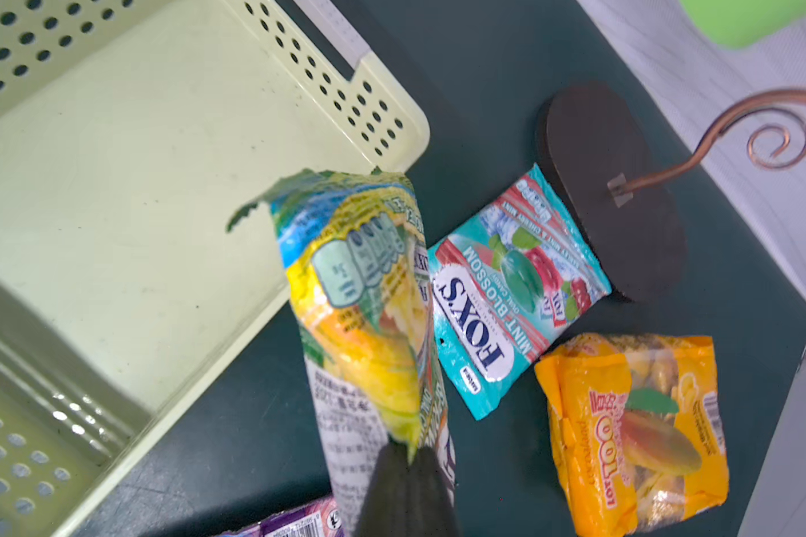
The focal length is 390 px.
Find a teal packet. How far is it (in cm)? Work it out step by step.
Pixel: (519, 277)
Endpoints: (456, 229), (549, 345)
Size in the image = √((549 − 456)² + (345 − 229)²) = 149 px
Real size ≈ 12.8 cm
Distance from the camera = focal length × real size / size in the image = 390 × 12.8 / 149 = 33.5 cm
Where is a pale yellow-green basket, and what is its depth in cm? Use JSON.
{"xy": [87, 88], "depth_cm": 25.9}
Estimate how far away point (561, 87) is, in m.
0.408
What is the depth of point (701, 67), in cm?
40.4
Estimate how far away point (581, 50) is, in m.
0.424
